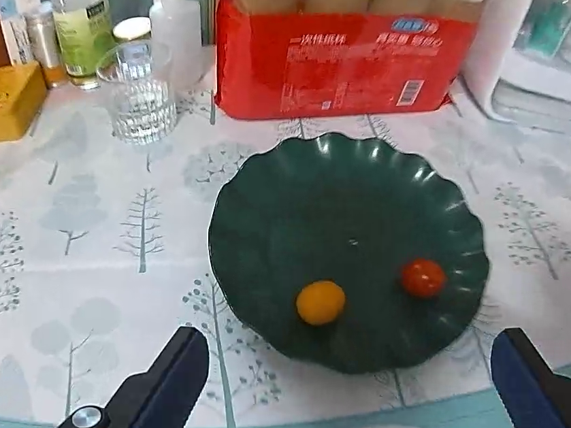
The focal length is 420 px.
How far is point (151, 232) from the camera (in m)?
0.346
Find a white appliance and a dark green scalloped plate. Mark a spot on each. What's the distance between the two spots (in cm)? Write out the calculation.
White appliance: pixel (564, 49), depth ≈ 45.0 cm
Dark green scalloped plate: pixel (337, 208), depth ≈ 38.6 cm
Difference in the image plane ≈ 35.5 cm
Depth difference = 45.0 - 38.6 = 6.4 cm
Distance = √(difference in the image plane² + depth difference²) = √(35.5² + 6.4²) = 36.1 cm
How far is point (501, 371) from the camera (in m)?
0.106
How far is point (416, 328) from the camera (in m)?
0.323
